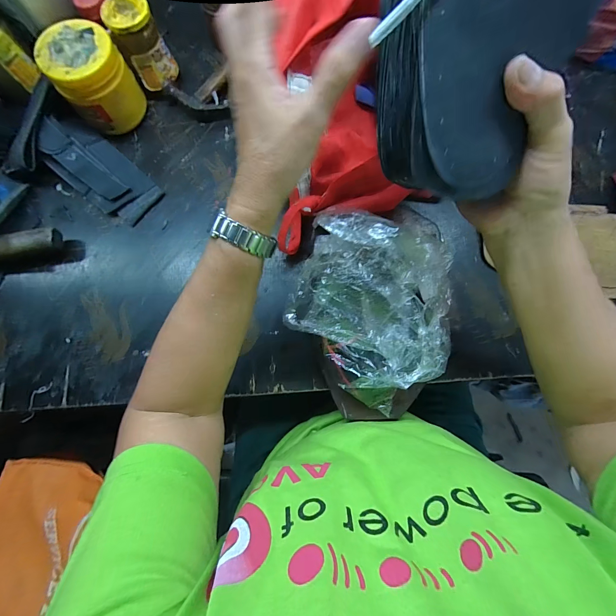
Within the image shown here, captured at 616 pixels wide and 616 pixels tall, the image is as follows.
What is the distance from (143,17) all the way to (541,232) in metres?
0.511

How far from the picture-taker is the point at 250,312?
0.269 meters

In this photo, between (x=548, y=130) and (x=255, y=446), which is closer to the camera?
(x=548, y=130)

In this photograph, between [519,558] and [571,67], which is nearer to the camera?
[519,558]

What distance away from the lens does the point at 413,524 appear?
0.215m

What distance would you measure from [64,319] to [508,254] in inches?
20.37

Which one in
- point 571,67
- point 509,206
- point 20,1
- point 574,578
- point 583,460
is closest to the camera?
point 574,578

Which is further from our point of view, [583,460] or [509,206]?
[583,460]

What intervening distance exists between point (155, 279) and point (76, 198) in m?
0.175

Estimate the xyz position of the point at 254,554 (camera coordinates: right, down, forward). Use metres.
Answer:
(-0.034, 0.155, 0.187)

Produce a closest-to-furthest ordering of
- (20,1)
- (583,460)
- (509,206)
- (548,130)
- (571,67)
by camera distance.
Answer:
(548,130) → (509,206) → (583,460) → (20,1) → (571,67)

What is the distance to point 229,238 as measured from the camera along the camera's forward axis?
223 mm

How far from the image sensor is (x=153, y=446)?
0.221 meters

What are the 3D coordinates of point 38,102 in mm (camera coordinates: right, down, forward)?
(-362, -276, 388)

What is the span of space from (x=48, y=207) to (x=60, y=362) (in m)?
0.228

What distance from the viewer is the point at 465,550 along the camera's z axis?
0.180 meters

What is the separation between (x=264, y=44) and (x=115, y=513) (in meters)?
0.315

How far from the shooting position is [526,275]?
247 mm

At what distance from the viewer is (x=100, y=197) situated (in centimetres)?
40.9

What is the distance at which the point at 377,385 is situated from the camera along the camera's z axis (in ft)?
0.991

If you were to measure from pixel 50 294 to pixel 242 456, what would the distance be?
1.176ft

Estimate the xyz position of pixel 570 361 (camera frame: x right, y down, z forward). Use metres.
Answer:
(0.223, 0.046, 0.255)

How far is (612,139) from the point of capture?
17.05 inches
